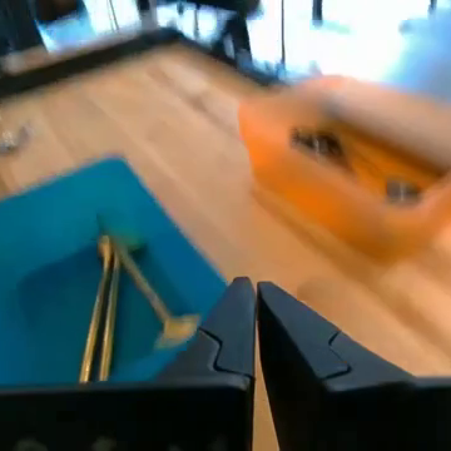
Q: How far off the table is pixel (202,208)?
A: 0.0 centimeters
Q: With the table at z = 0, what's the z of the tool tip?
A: 14.9 centimeters
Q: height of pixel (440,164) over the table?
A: 1.9 centimeters
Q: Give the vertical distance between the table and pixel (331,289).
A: 0.0 centimeters
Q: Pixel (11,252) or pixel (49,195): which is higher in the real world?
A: Pixel (49,195)
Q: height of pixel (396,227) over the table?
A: 4.6 centimeters
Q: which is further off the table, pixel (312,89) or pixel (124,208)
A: Pixel (312,89)
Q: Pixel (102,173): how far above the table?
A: 5.9 centimeters
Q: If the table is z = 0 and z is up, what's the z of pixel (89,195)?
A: 4.7 centimeters
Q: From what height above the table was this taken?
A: 23.8 centimeters
